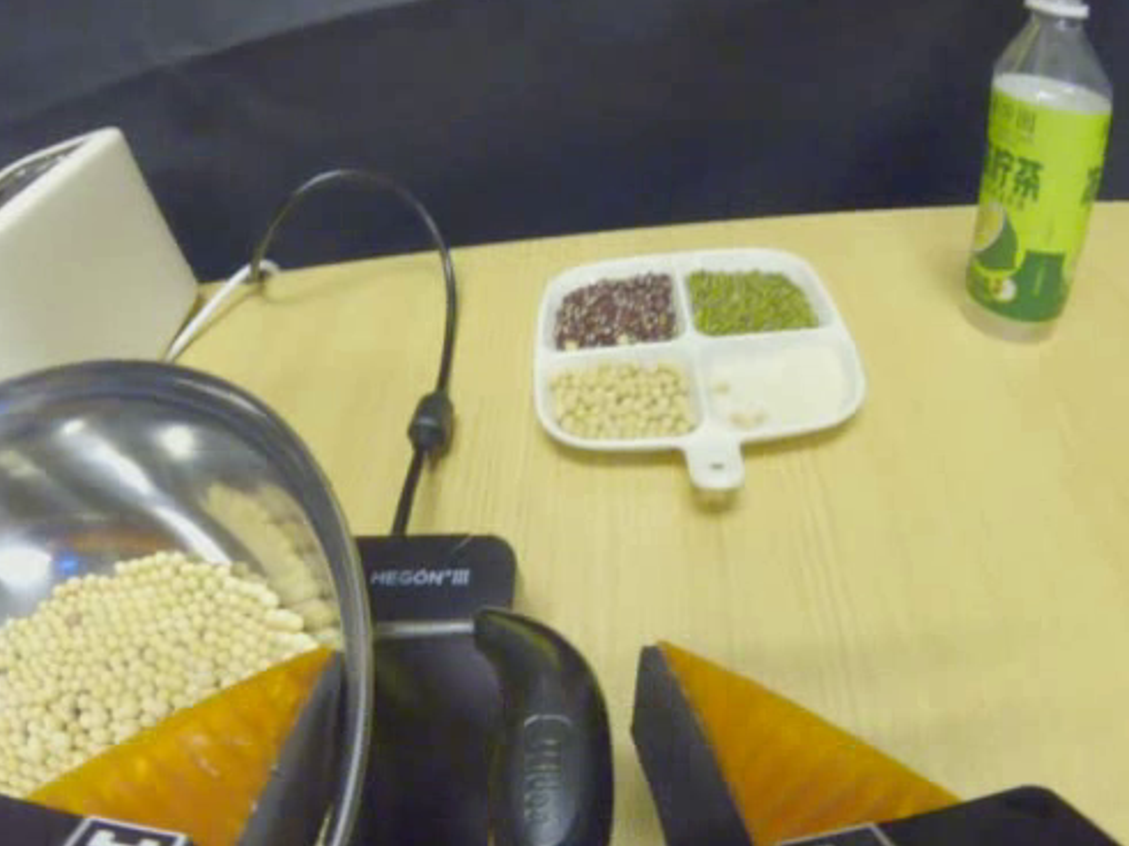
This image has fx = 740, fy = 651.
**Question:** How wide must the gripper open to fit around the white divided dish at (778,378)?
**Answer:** Roughly 16.4 cm.

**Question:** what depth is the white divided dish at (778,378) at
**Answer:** Roughly 33.3 cm.

